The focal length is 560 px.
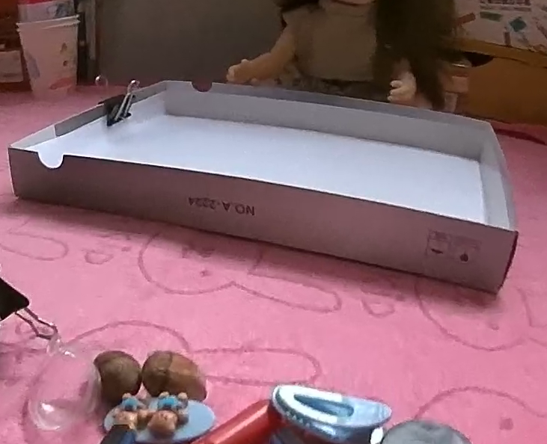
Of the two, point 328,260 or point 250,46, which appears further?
point 250,46

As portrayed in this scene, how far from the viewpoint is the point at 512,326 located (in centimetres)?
24.6

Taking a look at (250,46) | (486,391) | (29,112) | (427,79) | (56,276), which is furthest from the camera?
(250,46)

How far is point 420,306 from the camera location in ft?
0.838

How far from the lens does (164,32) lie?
647 millimetres

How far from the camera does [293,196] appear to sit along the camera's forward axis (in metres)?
0.283

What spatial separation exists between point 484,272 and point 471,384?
0.077 metres

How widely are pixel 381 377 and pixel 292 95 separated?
13.44 inches

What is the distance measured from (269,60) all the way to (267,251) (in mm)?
317

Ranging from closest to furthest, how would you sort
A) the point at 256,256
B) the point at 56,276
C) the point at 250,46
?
the point at 56,276, the point at 256,256, the point at 250,46

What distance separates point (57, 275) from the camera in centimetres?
25.9

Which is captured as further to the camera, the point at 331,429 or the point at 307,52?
the point at 307,52

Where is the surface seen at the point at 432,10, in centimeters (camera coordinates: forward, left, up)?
(51.2, -16.0, 21.2)

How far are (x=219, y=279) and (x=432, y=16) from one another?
38.9cm

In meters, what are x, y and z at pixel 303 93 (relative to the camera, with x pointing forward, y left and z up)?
(0.499, -0.028, 0.117)

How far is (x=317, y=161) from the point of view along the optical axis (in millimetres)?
425

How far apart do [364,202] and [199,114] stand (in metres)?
0.289

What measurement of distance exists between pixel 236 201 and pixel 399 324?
0.351ft

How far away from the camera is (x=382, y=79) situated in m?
0.524

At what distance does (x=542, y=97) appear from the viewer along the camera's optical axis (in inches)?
22.08

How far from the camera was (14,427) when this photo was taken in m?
0.170

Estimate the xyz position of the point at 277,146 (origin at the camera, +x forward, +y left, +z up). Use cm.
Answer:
(45.1, -0.4, 6.1)

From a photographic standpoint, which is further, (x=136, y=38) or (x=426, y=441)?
(x=136, y=38)
